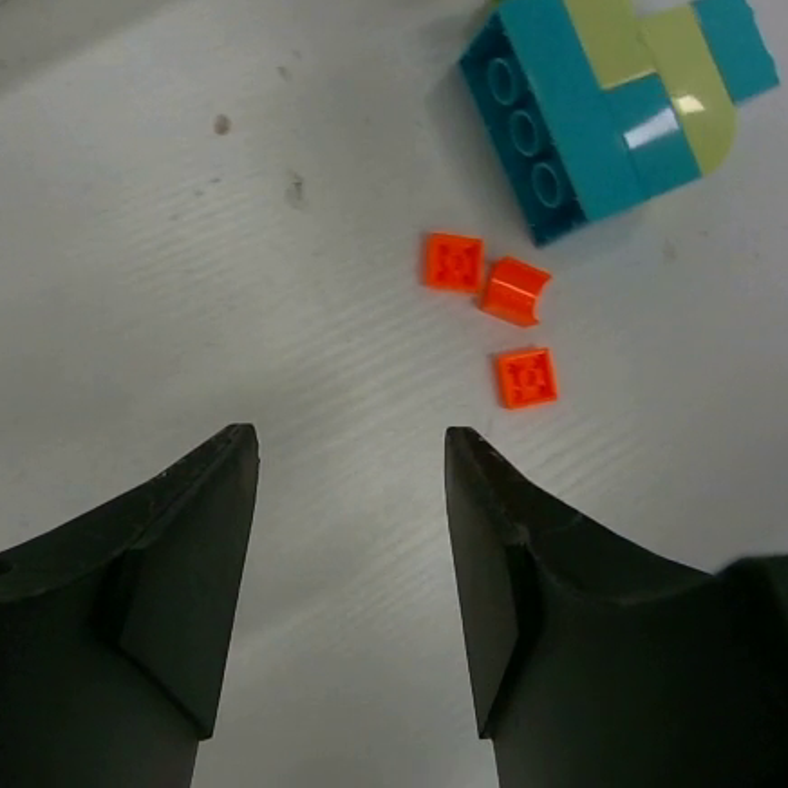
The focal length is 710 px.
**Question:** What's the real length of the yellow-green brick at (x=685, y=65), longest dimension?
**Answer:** Approx. 4.4 centimeters

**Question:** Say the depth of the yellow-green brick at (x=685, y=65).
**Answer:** Approx. 19.7 centimeters

